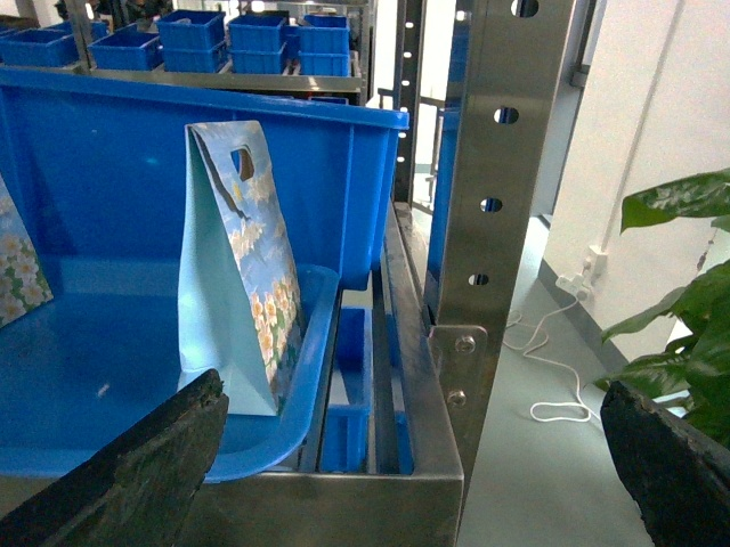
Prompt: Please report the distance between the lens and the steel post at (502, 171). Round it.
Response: About 25 centimeters.

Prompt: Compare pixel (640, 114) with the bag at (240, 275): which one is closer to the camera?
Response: The bag at (240, 275).

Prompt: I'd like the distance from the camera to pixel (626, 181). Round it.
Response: About 134 centimeters.

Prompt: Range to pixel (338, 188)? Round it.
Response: About 40 centimeters.

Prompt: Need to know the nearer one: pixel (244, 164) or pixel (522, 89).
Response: Pixel (522, 89).

